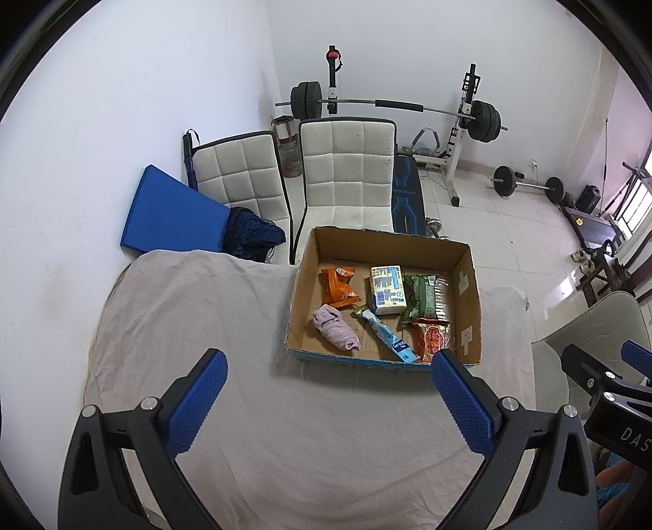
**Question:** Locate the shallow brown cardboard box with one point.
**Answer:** (468, 285)

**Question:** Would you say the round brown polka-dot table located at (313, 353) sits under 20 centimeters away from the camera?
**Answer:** No round brown polka-dot table visible

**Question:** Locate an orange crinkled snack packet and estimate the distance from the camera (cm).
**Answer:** (339, 283), 49 centimeters

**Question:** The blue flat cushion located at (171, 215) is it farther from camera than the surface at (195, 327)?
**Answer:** Yes

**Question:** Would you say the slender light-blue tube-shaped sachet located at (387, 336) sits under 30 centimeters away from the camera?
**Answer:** No

